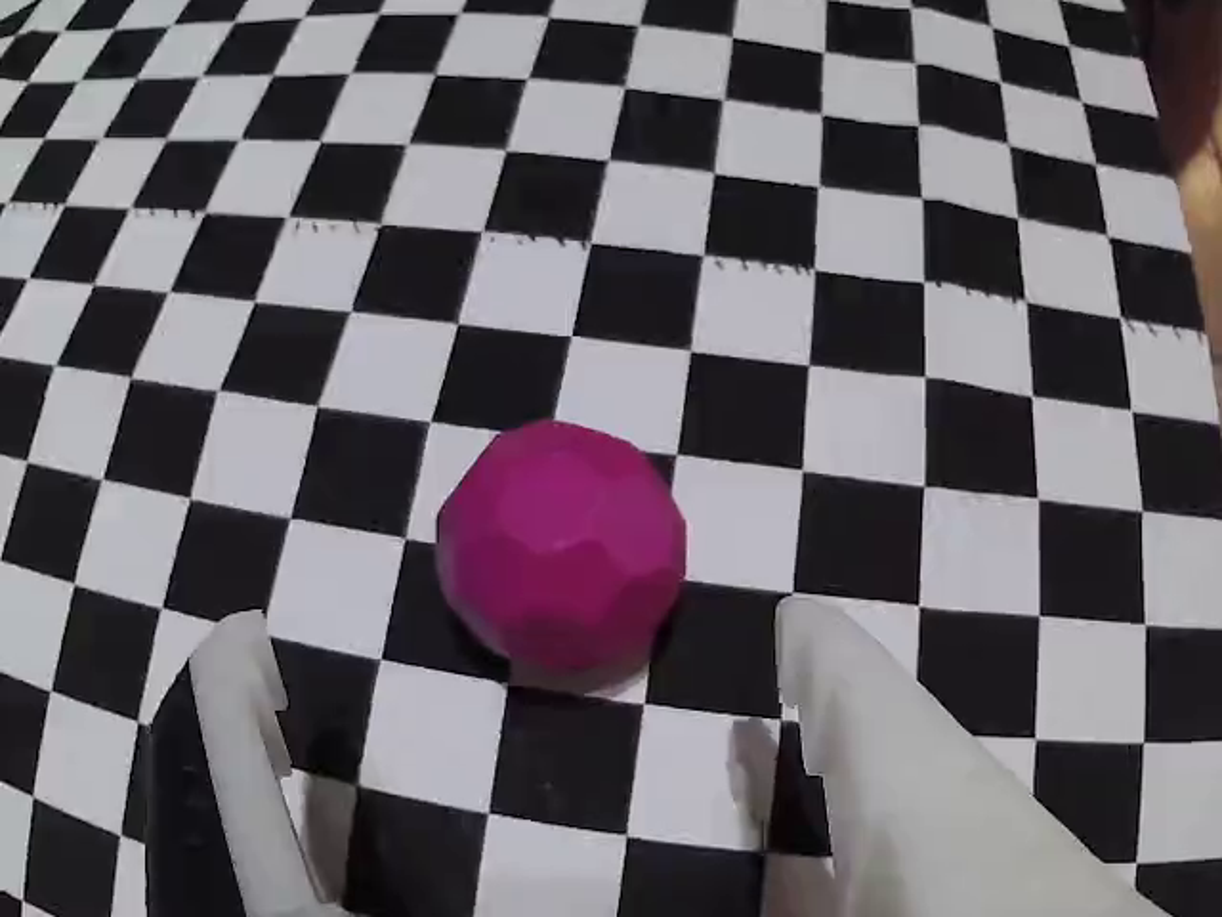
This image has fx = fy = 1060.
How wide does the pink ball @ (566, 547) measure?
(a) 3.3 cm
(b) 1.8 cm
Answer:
a
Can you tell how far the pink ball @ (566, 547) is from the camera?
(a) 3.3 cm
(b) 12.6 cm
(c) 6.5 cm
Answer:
b
